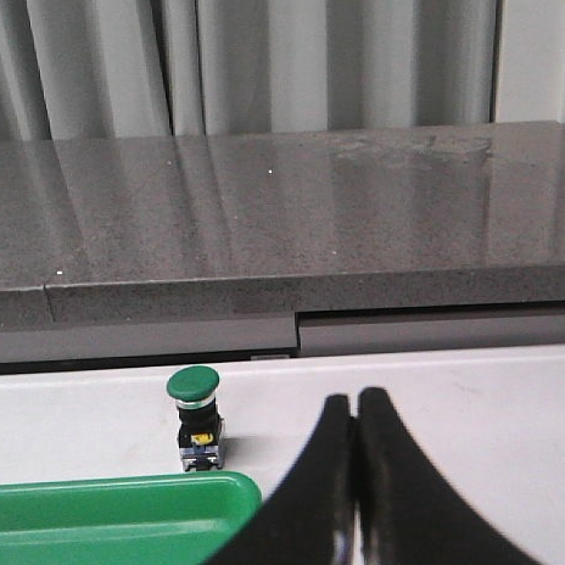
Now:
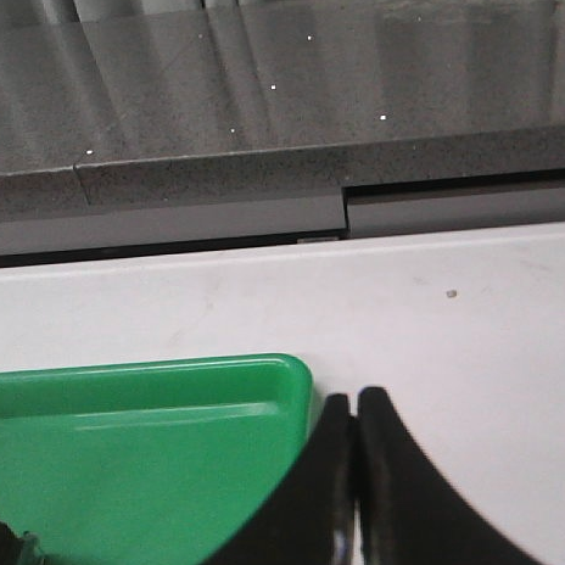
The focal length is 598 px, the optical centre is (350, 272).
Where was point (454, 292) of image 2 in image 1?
hidden
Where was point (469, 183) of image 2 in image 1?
[409, 312]
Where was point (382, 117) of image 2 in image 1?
[334, 252]
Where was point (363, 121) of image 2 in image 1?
[316, 254]
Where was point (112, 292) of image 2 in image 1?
[68, 407]
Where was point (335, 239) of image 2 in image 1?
[286, 357]
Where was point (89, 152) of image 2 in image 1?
[59, 273]
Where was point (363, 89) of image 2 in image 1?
[317, 224]
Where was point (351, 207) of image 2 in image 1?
[302, 329]
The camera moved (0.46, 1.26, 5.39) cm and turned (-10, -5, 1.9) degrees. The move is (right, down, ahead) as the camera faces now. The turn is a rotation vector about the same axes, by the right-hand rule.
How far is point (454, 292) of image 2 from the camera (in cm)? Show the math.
In image 1: hidden, so can't triangulate
Estimated depth: about 48.3 cm
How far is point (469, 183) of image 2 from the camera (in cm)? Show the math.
In image 1: (409, 312)
Lens distortion: small
With the camera's turn undone = (409, 312) rotated by (10, 5, -1.9) degrees = (462, 204)
Parallax in y = 204 - 183 = 21 px
Pixels from centre = 204 - 272 = -68 px
Depth = (focal length * move down - pixels from centre * move ahead) / parallax = (598 * 1.26 - (-68) * 5.39) / 21 = (753.48 - (-366.52)) / 21 = 1120 / 21 = 53.3 cm
